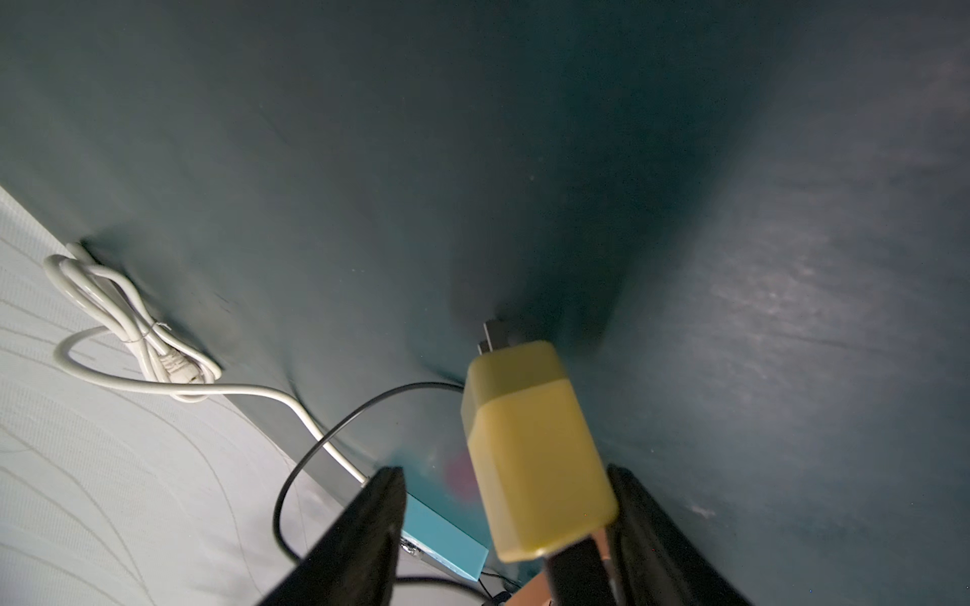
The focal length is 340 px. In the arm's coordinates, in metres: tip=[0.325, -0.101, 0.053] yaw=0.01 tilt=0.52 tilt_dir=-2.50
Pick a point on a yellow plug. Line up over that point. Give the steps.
Yellow plug: pixel (530, 451)
Where the gripper would land: (543, 365)
Offset right in the picture ~ 0.008 m (measured in the arm's xy plane; from this camera angle, the point appears left of the landing spot)
Offset up in the picture ~ 0.022 m (measured in the arm's xy plane; from this camera angle, the point appears below the landing spot)
Picture right, in the arm's axes = (cos(yaw), sin(yaw)) = (cos(0.01), sin(0.01)) = (1.000, 0.010)
Picture up, in the arm's axes = (-sin(yaw), cos(yaw)) = (-0.010, 1.000)
Move = offset right * picture right + offset up * picture up = 0.008 * (1.000, 0.010) + 0.022 * (-0.010, 1.000) = (0.008, 0.022) m
Target = tip + move = (0.325, -0.101) + (0.008, 0.022) = (0.333, -0.079) m
Length of the move = sqrt(0.008**2 + 0.022**2) = 0.023 m
Lined up to begin with (within 0.02 m)? 0.023 >= 0.02, so no
